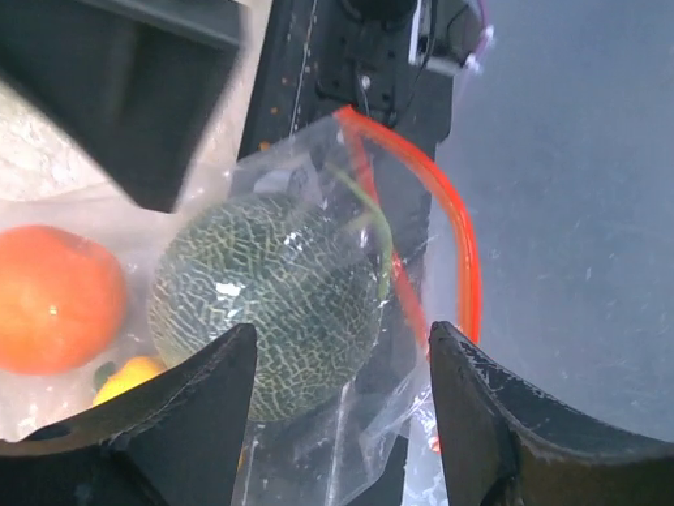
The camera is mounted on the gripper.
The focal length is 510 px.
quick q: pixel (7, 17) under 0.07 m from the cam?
No
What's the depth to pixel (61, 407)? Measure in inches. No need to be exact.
About 12 in
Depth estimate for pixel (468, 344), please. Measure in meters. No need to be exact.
About 0.12 m
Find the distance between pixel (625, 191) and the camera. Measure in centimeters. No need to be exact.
About 44 cm
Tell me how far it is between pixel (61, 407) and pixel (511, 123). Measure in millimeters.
About 386 mm
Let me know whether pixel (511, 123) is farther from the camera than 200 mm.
Yes
